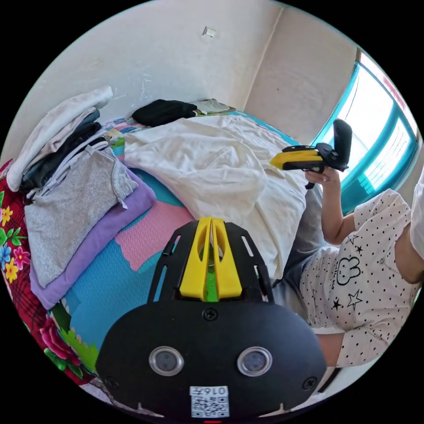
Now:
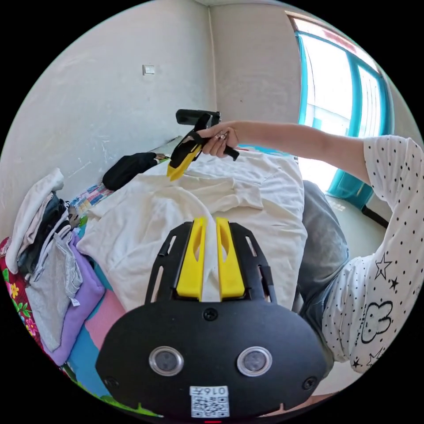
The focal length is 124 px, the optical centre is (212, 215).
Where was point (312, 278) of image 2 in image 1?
[296, 248]
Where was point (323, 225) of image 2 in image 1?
[314, 211]
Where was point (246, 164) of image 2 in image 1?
[273, 145]
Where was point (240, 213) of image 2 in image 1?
[270, 174]
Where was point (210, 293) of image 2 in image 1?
[250, 213]
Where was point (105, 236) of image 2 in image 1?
[162, 156]
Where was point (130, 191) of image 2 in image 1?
[175, 130]
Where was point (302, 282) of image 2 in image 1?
hidden
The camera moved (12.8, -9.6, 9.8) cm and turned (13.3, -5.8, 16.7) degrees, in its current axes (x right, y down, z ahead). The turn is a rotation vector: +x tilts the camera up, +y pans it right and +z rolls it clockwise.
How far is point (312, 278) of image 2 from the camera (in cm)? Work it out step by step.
Same point in image 1: (296, 248)
Lens distortion: too large to triangulate
Depth by eye ~ 32.7 cm
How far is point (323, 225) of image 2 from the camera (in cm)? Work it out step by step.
Same point in image 1: (314, 211)
Lens distortion: too large to triangulate
Depth by eye ~ 32.5 cm
